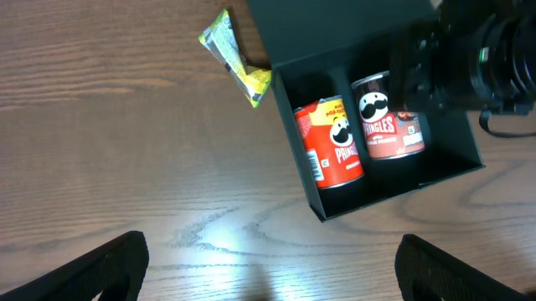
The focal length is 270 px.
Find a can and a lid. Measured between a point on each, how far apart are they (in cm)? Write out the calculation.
Can: pixel (322, 122), depth ≈ 31.1 cm
Lid: pixel (307, 28), depth ≈ 31.5 cm
Difference in the image plane ≈ 11.2 cm
Depth difference = 31.5 - 31.1 = 0.4 cm
Straight-line distance = √(difference in the image plane² + depth difference²) = √(11.2² + 0.4²) = 11.2 cm
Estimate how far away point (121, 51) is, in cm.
37.3
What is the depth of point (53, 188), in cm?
37.4
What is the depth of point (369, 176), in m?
0.380
